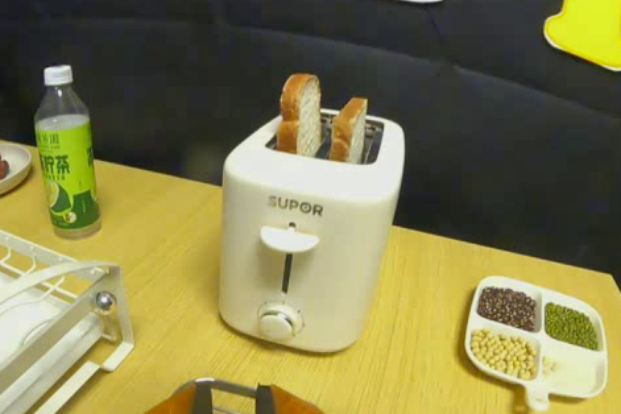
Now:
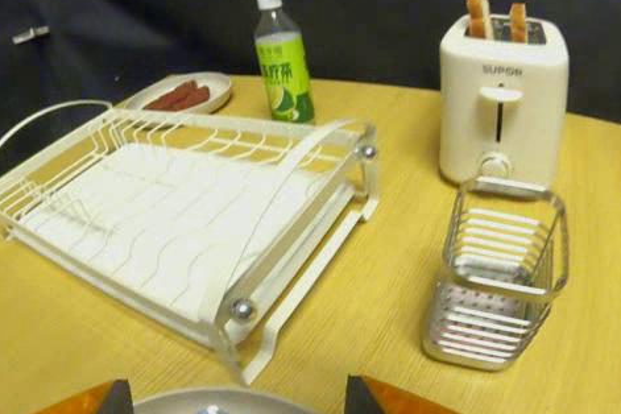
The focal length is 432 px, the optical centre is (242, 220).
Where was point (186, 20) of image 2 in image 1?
[8, 77]
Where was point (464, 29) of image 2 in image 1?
[269, 137]
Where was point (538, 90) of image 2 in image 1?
[346, 228]
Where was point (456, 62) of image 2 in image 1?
[240, 189]
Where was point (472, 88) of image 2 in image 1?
[253, 227]
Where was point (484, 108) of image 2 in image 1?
[266, 253]
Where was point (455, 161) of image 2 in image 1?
[233, 307]
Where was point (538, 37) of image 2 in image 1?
[371, 147]
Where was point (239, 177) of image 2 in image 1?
out of view
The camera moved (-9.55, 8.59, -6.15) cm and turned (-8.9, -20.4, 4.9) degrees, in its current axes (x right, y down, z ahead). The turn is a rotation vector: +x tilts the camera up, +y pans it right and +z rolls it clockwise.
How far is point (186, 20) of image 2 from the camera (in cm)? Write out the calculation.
In image 1: (8, 77)
Lens distortion: too large to triangulate
Estimated depth ≈ 81.1 cm
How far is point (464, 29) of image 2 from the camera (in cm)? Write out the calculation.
In image 1: (269, 137)
Lens distortion: too large to triangulate
Estimated depth ≈ 36.0 cm
